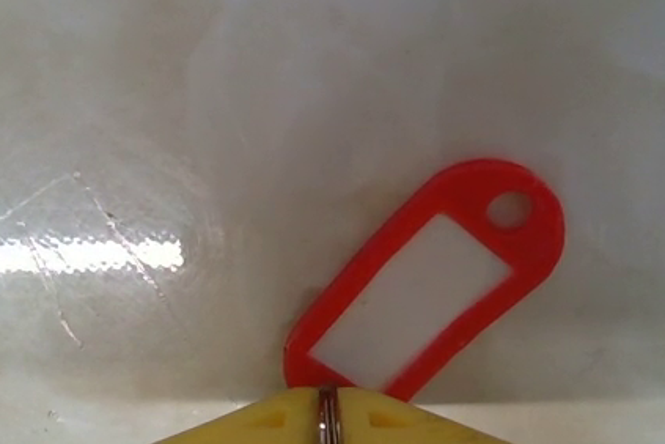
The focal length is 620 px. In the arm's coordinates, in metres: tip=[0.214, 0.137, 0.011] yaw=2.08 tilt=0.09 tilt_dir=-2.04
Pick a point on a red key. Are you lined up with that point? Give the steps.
Red key: at (428, 287)
Going straight down, the gripper lands at: (331, 391)
Gap right in the image ≈ 0.013 m
Gap up in the image ≈ 0.020 m
Image right, in the arm's axes = (cos(yaw), sin(yaw)) = (cos(2.08), sin(2.08)) = (-0.487, 0.873)
Image up, in the arm's axes = (-sin(yaw), cos(yaw)) = (-0.873, -0.487)
Move = gap right × image right + gap up × image up = 0.013 × (-0.487, 0.873) + 0.020 × (-0.873, -0.487) = (-0.024, 0.002) m
Target = tip + move = (0.214, 0.137) + (-0.024, 0.002) = (0.190, 0.139) m
Distance to move = √((-0.024)² + 0.002²) = 0.024 m
Lined up (within 0.02 m)? 0.024 ≥ 0.02, so no
